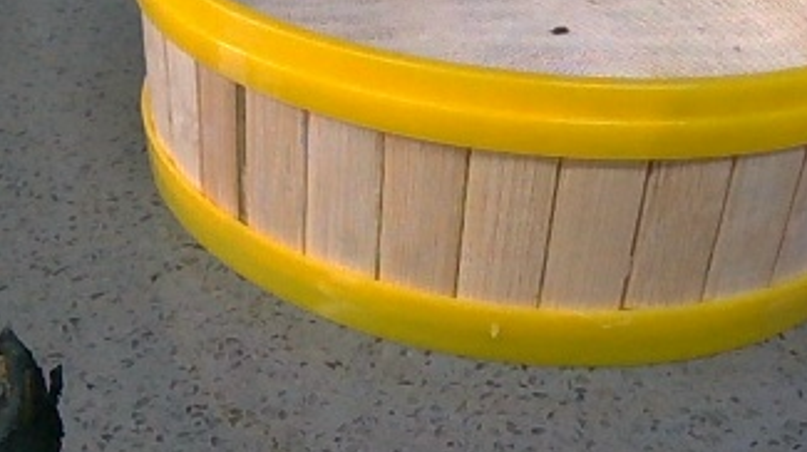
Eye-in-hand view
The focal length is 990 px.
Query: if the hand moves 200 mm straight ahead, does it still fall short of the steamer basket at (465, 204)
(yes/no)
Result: no
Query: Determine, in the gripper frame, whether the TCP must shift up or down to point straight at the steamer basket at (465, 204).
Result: down
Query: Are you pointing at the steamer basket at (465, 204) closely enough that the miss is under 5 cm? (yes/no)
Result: yes
